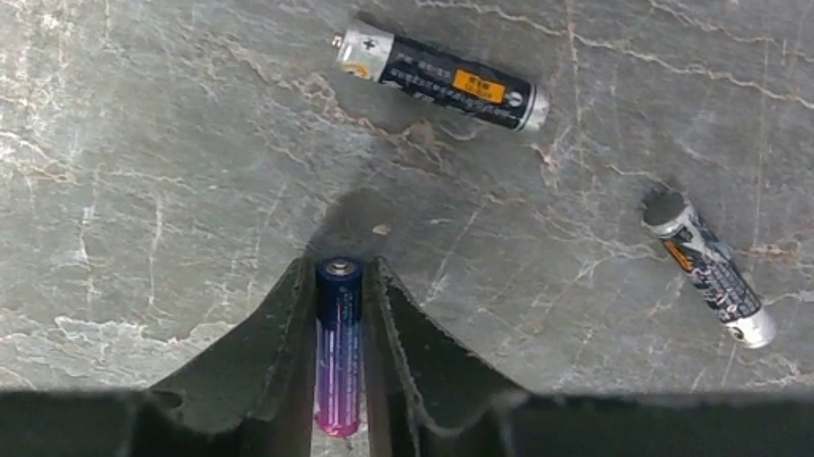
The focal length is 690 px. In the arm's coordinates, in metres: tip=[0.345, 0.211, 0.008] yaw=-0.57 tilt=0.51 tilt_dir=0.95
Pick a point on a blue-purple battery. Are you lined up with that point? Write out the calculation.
Blue-purple battery: pixel (337, 268)
Spot straight below the gripper: (338, 262)
Offset right in the image: about -0.001 m
Offset up in the image: about 0.001 m
Image right, in the arm's axes = (cos(yaw), sin(yaw)) = (cos(-0.57), sin(-0.57)) = (0.842, -0.540)
Image up, in the arm's axes = (-sin(yaw), cos(yaw)) = (0.540, 0.842)
Move = offset right * image right + offset up * image up = -0.001 * (0.842, -0.540) + 0.001 * (0.540, 0.842) = (0.000, 0.001) m
Goal = tip + move = (0.345, 0.211) + (0.000, 0.001) = (0.345, 0.212) m
Length of the move = sqrt(0.000^2 + 0.001^2) = 0.001 m
Lined up (within 0.02 m)? 0.001 < 0.02, so yes
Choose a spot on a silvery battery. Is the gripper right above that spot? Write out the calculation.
Silvery battery: pixel (384, 57)
Spot straight below the gripper: (338, 262)
Offset right in the image: about 0.008 m
Offset up in the image: about 0.047 m
Image right, in the arm's axes = (cos(yaw), sin(yaw)) = (cos(-0.57), sin(-0.57)) = (0.842, -0.540)
Image up, in the arm's axes = (-sin(yaw), cos(yaw)) = (0.540, 0.842)
Move = offset right * image right + offset up * image up = 0.008 * (0.842, -0.540) + 0.047 * (0.540, 0.842) = (0.032, 0.035) m
Goal = tip + move = (0.345, 0.211) + (0.032, 0.035) = (0.377, 0.246) m
Length of the move = sqrt(0.032^2 + 0.035^2) = 0.047 m
Lined up (within 0.02 m)? 0.047 >= 0.02, so no
